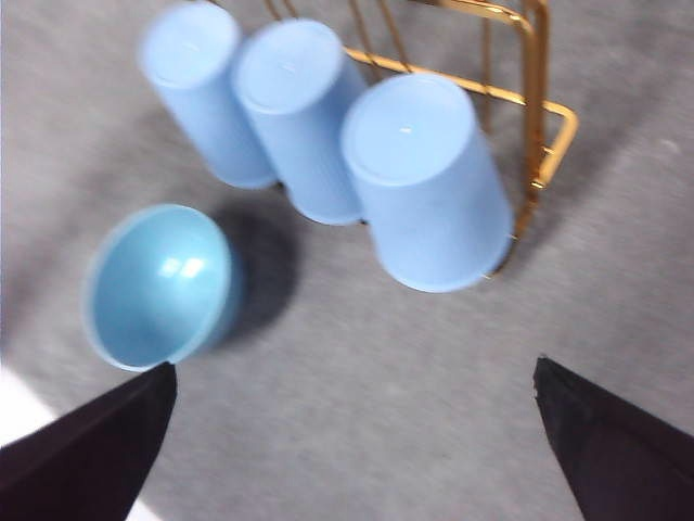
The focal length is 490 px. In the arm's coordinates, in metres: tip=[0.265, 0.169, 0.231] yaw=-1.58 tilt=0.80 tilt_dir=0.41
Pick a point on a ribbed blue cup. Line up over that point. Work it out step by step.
Ribbed blue cup: pixel (437, 208)
Spot straight below the gripper: (480, 411)
Gap right in the image ≈ 0.006 m (measured parallel to the ground, though from here the point appears left of the landing spot)
Gap up in the image ≈ 0.079 m
Image right, in the arm's axes = (cos(yaw), sin(yaw)) = (cos(-1.58), sin(-1.58)) = (-0.009, -1.000)
Image up, in the arm's axes = (-sin(yaw), cos(yaw)) = (1.000, -0.009)
Move = gap right * image right + gap up * image up = 0.006 * (-0.009, -1.000) + 0.079 * (1.000, -0.009) = (0.079, -0.007) m
Goal = tip + move = (0.265, 0.169) + (0.079, -0.007) = (0.344, 0.162) m
Distance to move = sqrt(0.079^2 + (-0.007)^2) = 0.079 m
Lined up already (within 0.02 m)? 0.079 >= 0.02, so no
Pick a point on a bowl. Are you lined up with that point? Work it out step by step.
Bowl: pixel (165, 284)
Spot straight below the gripper: (480, 411)
Gap right in the image ≈ -0.238 m
Gap up in the image ≈ 0.097 m
Image right, in the arm's axes = (cos(yaw), sin(yaw)) = (cos(-1.58), sin(-1.58)) = (-0.009, -1.000)
Image up, in the arm's axes = (-sin(yaw), cos(yaw)) = (1.000, -0.009)
Move = gap right * image right + gap up * image up = -0.238 * (-0.009, -1.000) + 0.097 * (1.000, -0.009) = (0.099, 0.237) m
Goal = tip + move = (0.265, 0.169) + (0.099, 0.237) = (0.364, 0.406) m
Distance to move = sqrt(0.099^2 + 0.237^2) = 0.257 m
Lined up (within 0.02 m)? 0.257 >= 0.02, so no
